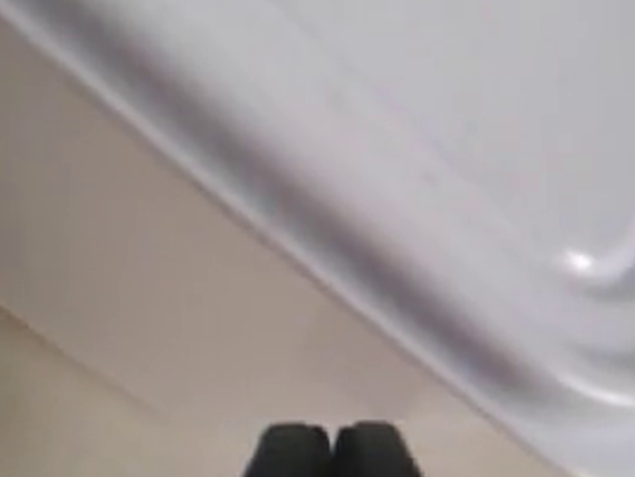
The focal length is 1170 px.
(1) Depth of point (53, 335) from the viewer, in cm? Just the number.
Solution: 14.9
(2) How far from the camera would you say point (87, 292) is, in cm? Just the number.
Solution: 15.1
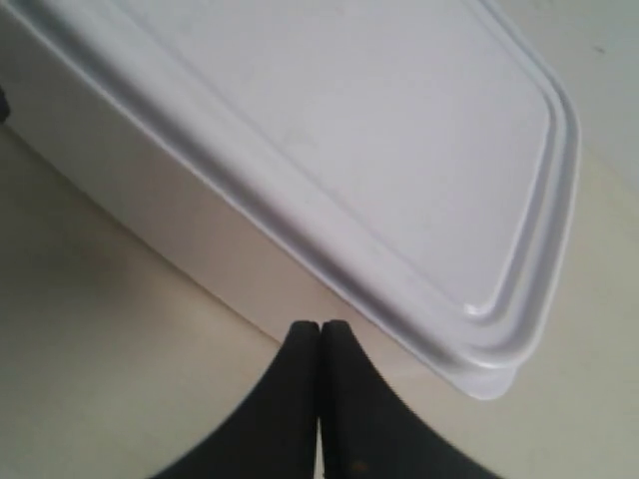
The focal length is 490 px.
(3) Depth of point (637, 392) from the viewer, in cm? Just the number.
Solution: 24.9
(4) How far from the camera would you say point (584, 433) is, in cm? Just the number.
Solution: 22.0
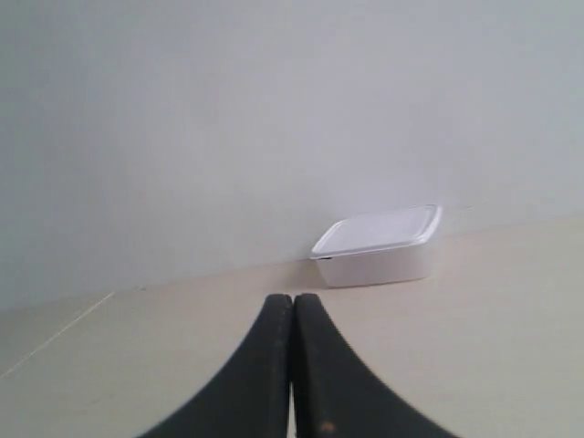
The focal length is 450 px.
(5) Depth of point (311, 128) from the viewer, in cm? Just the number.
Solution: 71.9
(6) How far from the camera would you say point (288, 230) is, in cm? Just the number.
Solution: 81.8
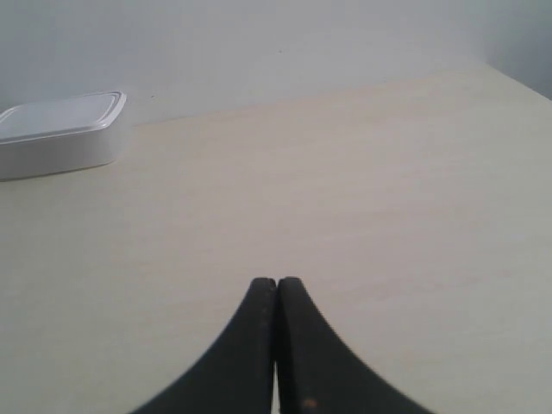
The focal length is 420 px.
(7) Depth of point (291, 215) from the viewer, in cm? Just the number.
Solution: 44.1
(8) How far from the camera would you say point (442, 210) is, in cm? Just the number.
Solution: 41.6
